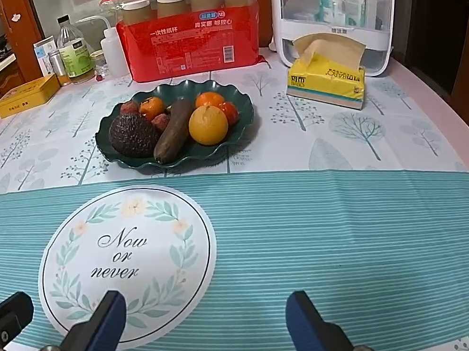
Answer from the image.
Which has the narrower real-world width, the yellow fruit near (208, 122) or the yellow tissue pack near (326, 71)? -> the yellow fruit
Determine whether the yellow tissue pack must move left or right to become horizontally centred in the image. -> left
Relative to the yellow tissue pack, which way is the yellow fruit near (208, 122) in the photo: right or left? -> left
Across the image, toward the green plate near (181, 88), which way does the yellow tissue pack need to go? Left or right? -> left
